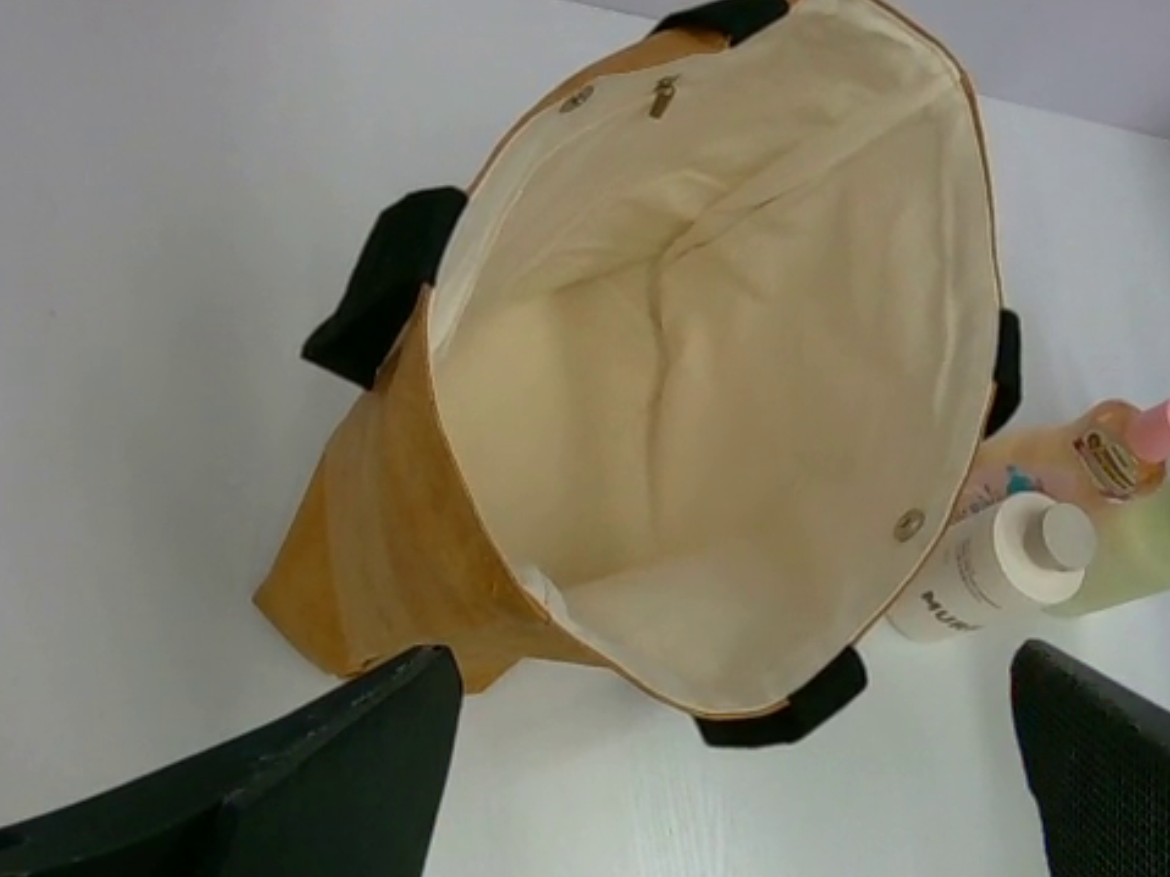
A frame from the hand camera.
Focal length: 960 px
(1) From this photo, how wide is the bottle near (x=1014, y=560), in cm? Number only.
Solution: 6.3
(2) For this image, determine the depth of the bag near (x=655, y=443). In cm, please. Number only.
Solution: 61.7
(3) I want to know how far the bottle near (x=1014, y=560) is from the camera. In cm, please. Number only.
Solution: 55.3
